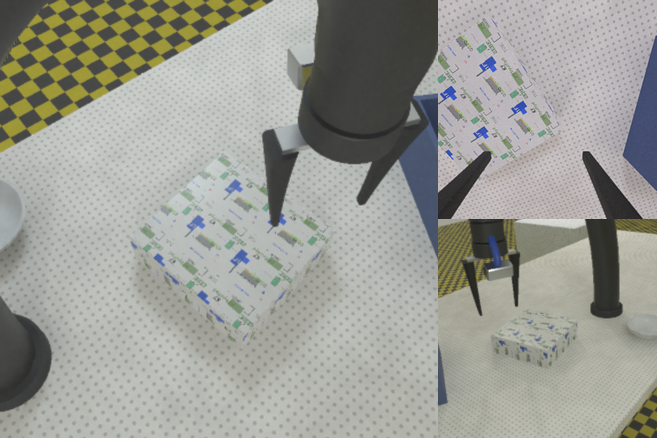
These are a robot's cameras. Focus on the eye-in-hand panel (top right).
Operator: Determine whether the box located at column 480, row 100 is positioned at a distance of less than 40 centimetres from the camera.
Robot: yes
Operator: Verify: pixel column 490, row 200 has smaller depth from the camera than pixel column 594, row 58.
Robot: no
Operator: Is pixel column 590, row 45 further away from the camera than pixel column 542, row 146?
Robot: no
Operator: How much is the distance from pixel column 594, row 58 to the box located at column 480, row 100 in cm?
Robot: 16.2 centimetres
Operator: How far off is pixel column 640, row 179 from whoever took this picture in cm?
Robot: 23.9 centimetres
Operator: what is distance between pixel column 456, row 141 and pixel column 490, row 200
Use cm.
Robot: 15.4 centimetres
